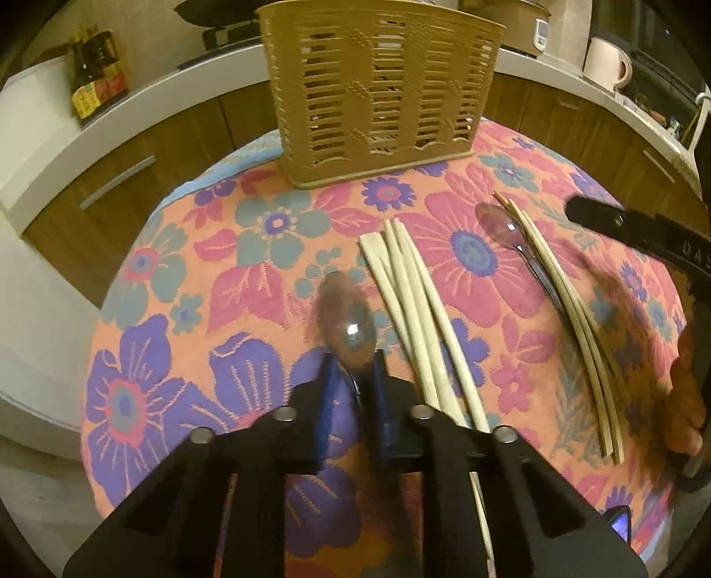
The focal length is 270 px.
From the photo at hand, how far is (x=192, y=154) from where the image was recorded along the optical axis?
283 mm

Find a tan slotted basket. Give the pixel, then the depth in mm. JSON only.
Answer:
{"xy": [378, 89], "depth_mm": 147}

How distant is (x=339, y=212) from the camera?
18.5 cm

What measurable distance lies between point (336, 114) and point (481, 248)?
13.4 centimetres

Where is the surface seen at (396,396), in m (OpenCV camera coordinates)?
(0.015, 0.036, 0.091)

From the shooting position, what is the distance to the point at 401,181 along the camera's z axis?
0.205 meters

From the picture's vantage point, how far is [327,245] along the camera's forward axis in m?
0.170

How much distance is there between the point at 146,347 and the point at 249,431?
0.384 ft

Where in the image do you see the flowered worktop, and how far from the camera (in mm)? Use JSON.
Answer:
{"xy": [147, 355], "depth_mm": 130}

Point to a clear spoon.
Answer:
(349, 322)

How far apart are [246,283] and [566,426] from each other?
8.16 inches

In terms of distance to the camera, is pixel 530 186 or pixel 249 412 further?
pixel 530 186

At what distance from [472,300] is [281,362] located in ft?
0.364

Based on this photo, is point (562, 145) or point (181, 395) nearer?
point (181, 395)

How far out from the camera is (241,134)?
0.300 metres

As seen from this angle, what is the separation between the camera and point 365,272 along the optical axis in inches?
6.24

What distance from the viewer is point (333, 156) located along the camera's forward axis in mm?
186

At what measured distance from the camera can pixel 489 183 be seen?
20.8 centimetres

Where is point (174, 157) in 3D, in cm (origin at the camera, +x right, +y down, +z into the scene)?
(-24.2, -18.4, 27.2)

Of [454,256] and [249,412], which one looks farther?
[454,256]
